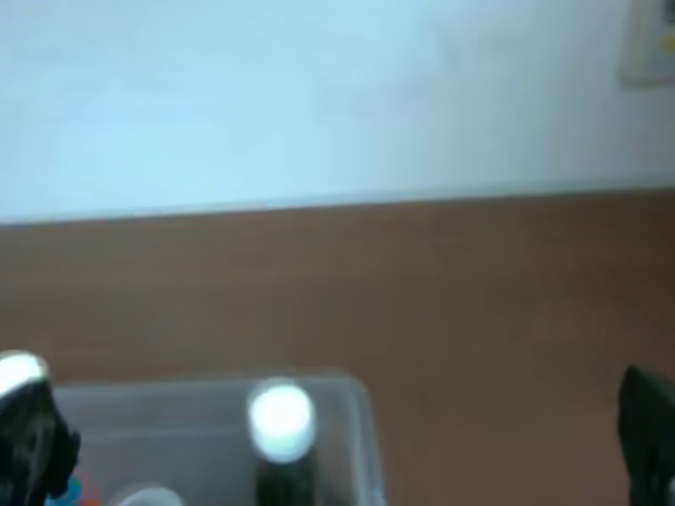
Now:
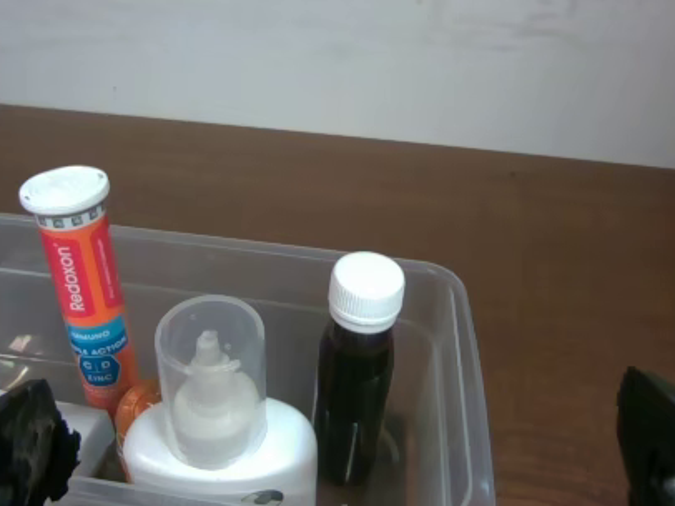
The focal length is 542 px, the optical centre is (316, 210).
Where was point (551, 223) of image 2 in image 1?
[458, 271]
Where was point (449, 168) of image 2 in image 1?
[366, 227]
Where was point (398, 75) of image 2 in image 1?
[306, 147]
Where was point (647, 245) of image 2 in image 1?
[541, 278]
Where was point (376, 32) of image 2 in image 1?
[279, 113]
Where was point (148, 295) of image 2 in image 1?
[98, 438]
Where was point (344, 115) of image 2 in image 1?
[264, 189]
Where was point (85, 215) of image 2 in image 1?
hidden
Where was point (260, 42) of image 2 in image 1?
[172, 135]
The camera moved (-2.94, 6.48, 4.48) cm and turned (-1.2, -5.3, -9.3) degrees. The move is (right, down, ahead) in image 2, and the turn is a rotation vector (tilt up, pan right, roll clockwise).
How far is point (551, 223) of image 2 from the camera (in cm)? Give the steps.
Match in image 1: (458, 271)
Lens distortion: small
Without the rotation = (458, 271) rotated by (1.2, 5.3, 9.3) degrees = (501, 288)
Disparity in y = 288 - 223 = 65 px
Pixels from centre = 288 - 210 = 78 px
Depth = (focal length * move down - pixels from centre * move ahead) / disparity = (542 * 6.48 - 78 * 4.48) / 65 = (3512.16 - 349.44) / 65 = 3162.72 / 65 = 48.7 cm
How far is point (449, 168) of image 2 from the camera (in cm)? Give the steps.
Match in image 1: (366, 227)
Lens distortion: small
Without the rotation = (366, 227) rotated by (1.2, 5.3, 9.3) degrees = (414, 228)
Disparity in y = 228 - 168 = 60 px
Pixels from centre = 228 - 210 = 18 px
Depth = (focal length * move down - pixels from centre * move ahead) / disparity = (542 * 6.48 - 18 * 4.48) / 60 = (3512.16 - 80.64) / 60 = 3431.52 / 60 = 57.2 cm
